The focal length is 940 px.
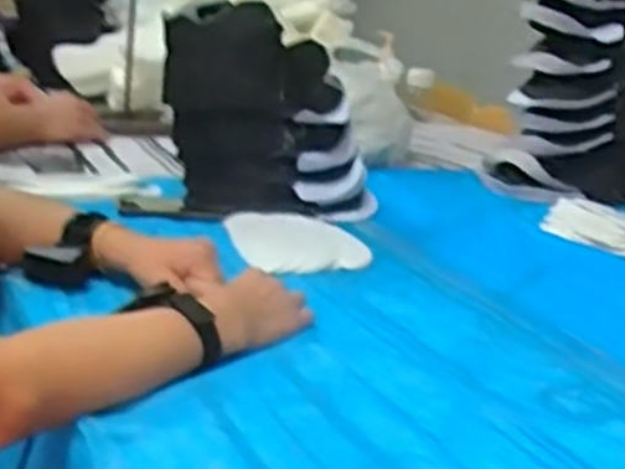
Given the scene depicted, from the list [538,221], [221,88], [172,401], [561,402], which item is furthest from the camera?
[538,221]

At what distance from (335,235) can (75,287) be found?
370 millimetres

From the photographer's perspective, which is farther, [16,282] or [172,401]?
[16,282]

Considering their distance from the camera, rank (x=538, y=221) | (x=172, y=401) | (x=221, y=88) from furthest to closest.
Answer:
(x=538, y=221)
(x=221, y=88)
(x=172, y=401)

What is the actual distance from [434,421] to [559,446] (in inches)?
3.88

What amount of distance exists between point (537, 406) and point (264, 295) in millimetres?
264

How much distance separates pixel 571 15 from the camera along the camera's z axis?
1.48m

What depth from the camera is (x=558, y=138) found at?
1.56 meters

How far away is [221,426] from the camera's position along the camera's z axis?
716 millimetres

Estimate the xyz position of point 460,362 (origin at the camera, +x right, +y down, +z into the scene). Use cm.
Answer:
(13.8, 12.0, 88.0)

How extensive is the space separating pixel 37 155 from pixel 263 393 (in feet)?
2.76

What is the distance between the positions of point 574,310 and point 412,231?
0.29 meters

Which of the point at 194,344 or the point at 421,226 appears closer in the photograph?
the point at 194,344

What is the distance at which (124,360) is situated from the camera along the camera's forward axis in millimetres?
730

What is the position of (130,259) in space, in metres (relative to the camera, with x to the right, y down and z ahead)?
(-0.181, 0.025, 0.933)

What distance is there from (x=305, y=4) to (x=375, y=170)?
910 millimetres

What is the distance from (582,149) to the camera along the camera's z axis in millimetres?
1557

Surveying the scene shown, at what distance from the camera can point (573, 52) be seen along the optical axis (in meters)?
1.51

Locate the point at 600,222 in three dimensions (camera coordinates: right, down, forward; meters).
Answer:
(0.403, -0.017, 1.323)

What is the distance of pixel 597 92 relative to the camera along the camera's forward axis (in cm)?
152.1

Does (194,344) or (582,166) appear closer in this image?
(194,344)

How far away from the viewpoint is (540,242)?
50.31 inches

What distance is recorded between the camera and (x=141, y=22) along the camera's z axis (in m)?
1.74
